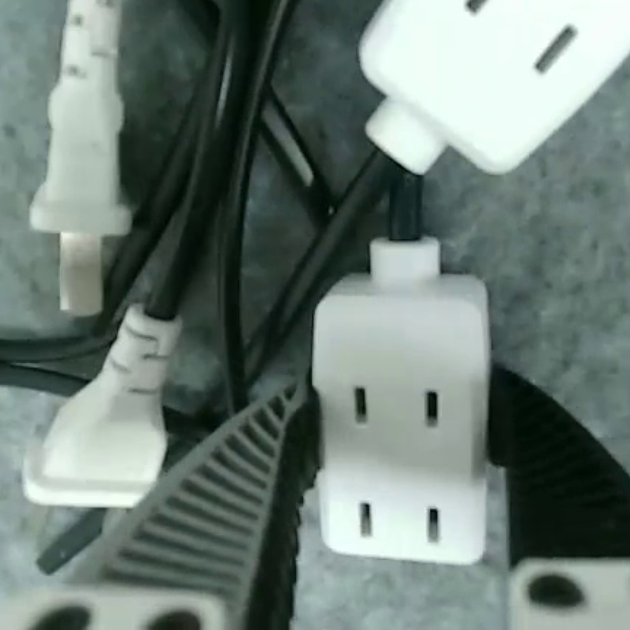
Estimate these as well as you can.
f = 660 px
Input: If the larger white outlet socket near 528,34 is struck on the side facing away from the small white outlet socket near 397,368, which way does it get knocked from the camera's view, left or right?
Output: left
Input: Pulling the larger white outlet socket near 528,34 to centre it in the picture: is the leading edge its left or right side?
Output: left
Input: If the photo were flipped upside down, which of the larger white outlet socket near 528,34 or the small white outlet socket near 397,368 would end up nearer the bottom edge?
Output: the larger white outlet socket
